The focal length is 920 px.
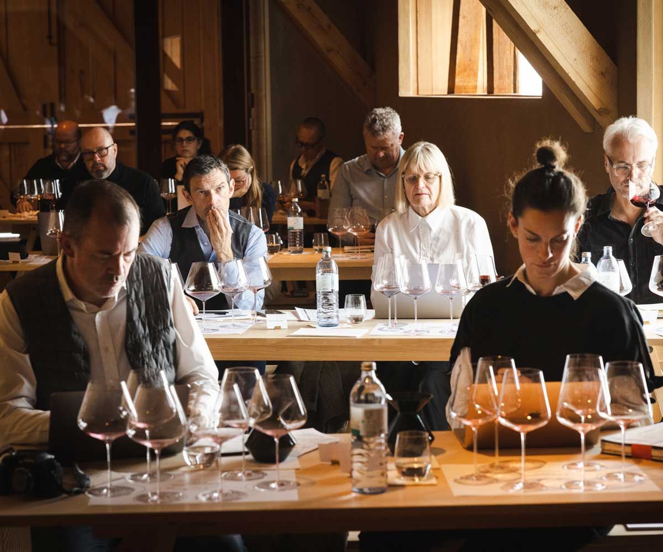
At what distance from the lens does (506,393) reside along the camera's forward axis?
5.60 ft

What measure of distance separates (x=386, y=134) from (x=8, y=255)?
2439mm

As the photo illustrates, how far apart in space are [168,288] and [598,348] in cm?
109

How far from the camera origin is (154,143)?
9.46m

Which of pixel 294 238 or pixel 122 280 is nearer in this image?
pixel 122 280

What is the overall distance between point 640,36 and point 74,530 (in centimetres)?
324

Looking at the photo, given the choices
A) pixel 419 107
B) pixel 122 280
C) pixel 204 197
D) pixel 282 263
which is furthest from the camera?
pixel 419 107

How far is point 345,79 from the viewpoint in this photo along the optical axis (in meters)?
10.0

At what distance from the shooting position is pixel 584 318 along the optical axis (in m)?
2.22

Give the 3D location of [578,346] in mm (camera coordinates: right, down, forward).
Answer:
(598, 172, 2215)

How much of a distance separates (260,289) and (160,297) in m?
1.32

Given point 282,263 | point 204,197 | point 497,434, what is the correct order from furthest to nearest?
point 282,263 → point 204,197 → point 497,434

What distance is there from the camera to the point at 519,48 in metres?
4.62

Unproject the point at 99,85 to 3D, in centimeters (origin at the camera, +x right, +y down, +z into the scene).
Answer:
(-264, -217, 1041)

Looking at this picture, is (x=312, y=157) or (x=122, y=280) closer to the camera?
(x=122, y=280)

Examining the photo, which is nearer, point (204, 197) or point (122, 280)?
point (122, 280)

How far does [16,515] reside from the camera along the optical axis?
1.57 meters

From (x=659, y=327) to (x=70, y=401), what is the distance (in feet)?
6.89

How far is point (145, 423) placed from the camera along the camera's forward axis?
5.47 feet

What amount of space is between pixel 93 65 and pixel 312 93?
99.5 inches

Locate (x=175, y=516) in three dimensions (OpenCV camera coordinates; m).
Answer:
(-0.27, 0.41, 1.56)

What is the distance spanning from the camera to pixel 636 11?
4.07 m

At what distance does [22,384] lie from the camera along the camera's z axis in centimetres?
215
